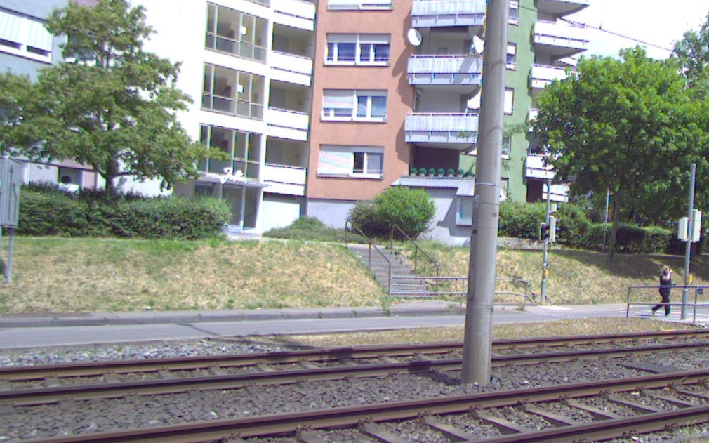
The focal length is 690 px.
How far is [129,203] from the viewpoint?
2402 cm

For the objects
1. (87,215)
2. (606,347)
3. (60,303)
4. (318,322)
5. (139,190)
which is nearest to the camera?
(606,347)

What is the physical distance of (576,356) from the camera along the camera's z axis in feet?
33.8

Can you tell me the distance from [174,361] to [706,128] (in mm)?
24709

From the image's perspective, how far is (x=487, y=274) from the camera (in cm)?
849

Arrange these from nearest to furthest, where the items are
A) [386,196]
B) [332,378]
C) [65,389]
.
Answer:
1. [65,389]
2. [332,378]
3. [386,196]

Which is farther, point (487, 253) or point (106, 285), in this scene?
point (106, 285)

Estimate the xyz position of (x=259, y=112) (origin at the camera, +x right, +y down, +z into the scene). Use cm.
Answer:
(-463, -522, 3607)

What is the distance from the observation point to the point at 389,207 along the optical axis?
31.8 m

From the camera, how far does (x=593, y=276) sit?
87.2 feet

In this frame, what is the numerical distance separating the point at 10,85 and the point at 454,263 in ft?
48.5

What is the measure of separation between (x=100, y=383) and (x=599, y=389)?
18.3ft

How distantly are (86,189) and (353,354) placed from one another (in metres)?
20.2

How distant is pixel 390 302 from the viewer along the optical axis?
19.7 meters

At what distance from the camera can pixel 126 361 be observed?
9.11m

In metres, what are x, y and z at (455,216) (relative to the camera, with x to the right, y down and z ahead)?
(4.86, -0.23, 32.85)

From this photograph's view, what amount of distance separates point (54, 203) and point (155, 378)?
16840 millimetres

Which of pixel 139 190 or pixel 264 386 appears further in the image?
pixel 139 190

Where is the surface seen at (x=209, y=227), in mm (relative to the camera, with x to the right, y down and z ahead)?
(-5086, 227, 25638)

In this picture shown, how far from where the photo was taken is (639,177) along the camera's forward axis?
3270 centimetres

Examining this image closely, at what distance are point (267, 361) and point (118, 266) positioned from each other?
1049 centimetres

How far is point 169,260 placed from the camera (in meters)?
19.7
